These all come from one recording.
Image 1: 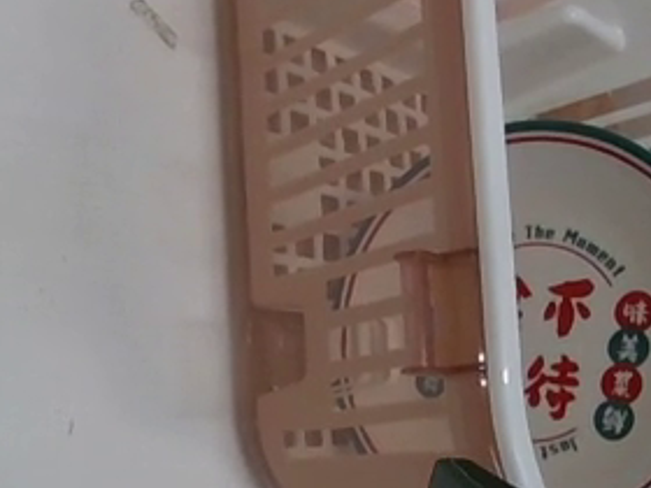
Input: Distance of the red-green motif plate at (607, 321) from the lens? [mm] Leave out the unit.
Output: 428
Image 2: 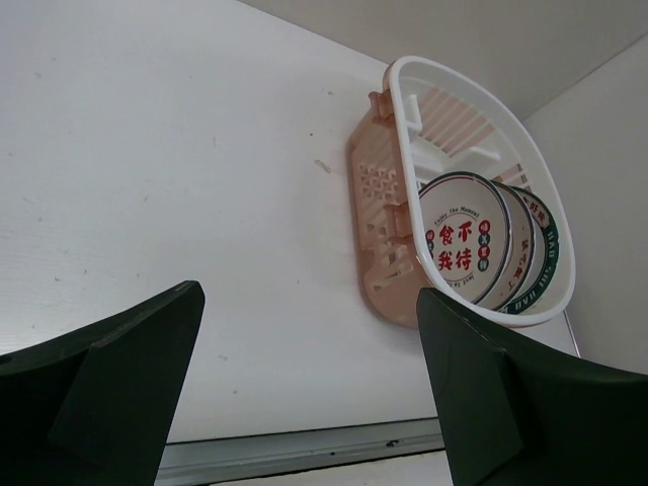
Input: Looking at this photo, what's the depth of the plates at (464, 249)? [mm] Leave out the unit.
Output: 529
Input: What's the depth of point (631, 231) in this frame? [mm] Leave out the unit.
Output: 795
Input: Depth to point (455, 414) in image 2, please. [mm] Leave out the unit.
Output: 107
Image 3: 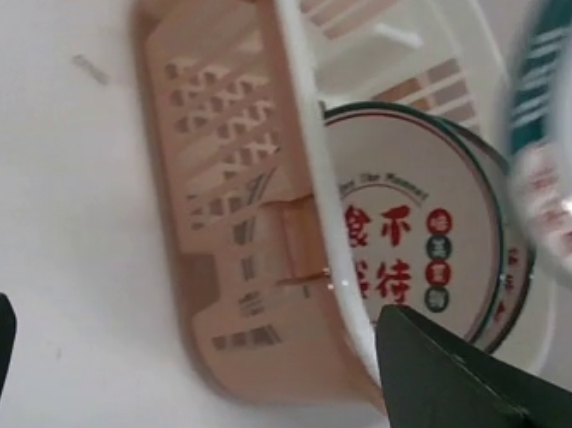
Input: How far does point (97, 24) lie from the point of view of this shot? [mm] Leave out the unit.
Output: 494
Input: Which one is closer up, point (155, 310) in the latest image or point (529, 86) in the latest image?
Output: point (529, 86) in the latest image
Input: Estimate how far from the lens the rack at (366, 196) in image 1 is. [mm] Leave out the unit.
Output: 395
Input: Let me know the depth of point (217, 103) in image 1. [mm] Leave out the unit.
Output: 484
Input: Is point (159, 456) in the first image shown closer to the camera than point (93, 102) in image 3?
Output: yes
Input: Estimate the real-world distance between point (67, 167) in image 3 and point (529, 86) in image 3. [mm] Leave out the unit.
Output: 291
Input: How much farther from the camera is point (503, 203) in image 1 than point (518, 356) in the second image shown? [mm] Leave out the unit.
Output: 267
